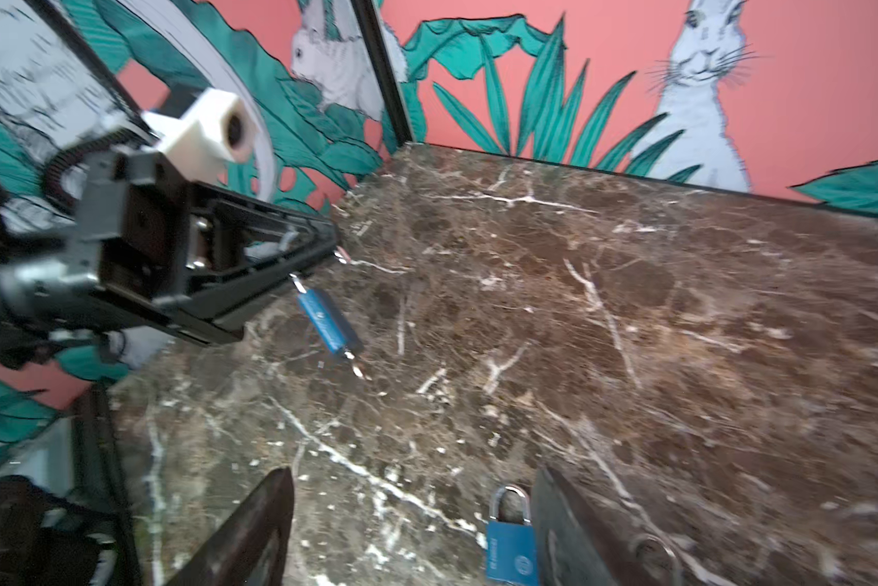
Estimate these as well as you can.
> If the marble at x=658, y=337 and the padlock at x=511, y=556 were swept rightward together in the camera's view, which of the marble at x=658, y=337 or the padlock at x=511, y=556 would be at the back, liable to be bumped from behind?
A. the padlock B. the marble
A
> A horizontal scan of the image sees the marble at x=658, y=337 before the padlock at x=511, y=556. At which edge, right or left, does the scan finish?
A. left B. right
A
